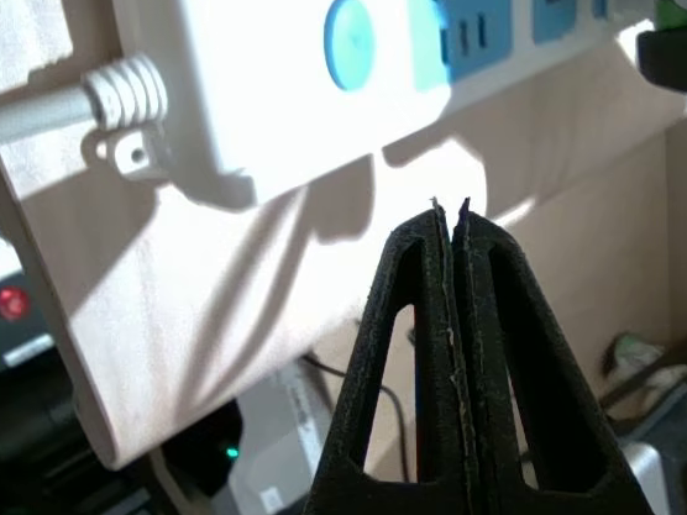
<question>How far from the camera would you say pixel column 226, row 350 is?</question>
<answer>230 mm.</answer>
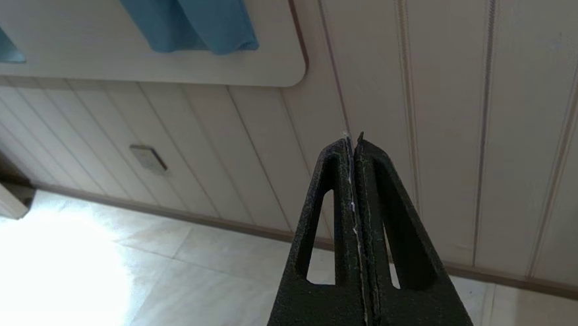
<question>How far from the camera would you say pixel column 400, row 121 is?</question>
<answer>686 mm.</answer>
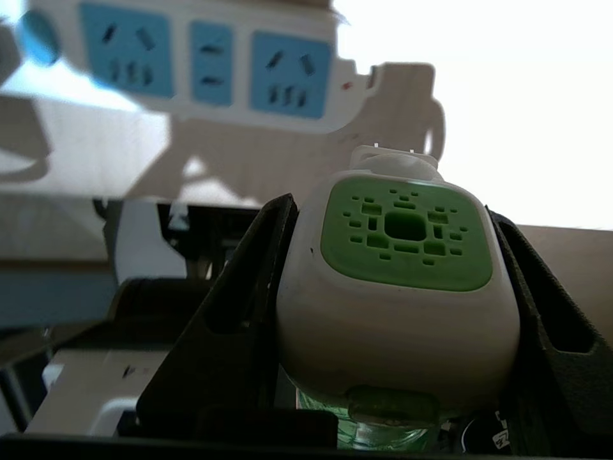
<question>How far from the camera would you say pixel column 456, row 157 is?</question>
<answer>241 mm.</answer>
